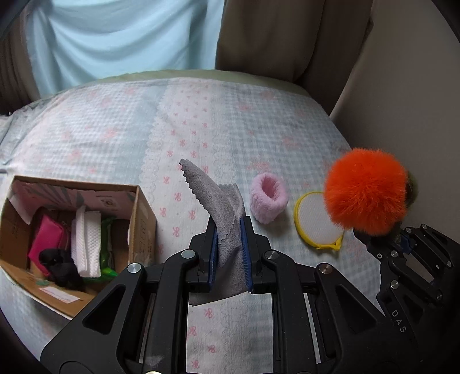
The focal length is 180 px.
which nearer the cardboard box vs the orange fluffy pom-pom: the orange fluffy pom-pom
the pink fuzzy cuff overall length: 78 mm
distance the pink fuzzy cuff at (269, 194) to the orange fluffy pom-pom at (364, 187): 190 mm
